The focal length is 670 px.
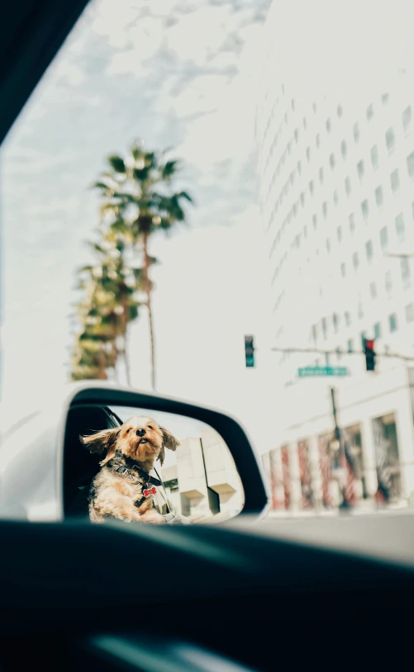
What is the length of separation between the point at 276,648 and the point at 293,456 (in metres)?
74.5

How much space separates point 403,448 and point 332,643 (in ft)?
175

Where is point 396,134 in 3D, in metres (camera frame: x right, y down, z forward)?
(15.13, -16.09, 53.66)

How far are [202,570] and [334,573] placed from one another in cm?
24

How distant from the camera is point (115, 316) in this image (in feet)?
150

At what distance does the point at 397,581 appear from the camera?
108 cm

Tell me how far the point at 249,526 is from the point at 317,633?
0.20 m

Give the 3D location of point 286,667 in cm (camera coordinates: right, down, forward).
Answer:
(12, 49, 99)

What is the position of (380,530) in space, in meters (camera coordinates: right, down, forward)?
(0.30, 0.34, 1.17)

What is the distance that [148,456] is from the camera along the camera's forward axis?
1513 millimetres

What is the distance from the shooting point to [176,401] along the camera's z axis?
1975 mm

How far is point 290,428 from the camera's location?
2940 inches

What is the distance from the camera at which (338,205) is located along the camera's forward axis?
6569 cm

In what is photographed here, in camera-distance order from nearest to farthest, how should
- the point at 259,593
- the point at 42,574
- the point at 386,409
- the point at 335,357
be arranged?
the point at 42,574
the point at 259,593
the point at 386,409
the point at 335,357

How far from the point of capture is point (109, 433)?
1.53 metres

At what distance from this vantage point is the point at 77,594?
836mm

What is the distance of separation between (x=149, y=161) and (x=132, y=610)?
34073mm

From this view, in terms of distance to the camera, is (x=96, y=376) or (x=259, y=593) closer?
(x=259, y=593)

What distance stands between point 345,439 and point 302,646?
61373 mm

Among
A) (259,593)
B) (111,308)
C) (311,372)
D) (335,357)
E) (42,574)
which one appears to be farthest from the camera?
(335,357)

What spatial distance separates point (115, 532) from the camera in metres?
0.87

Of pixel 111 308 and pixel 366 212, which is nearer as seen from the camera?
pixel 111 308

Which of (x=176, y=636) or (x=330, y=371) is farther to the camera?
(x=330, y=371)
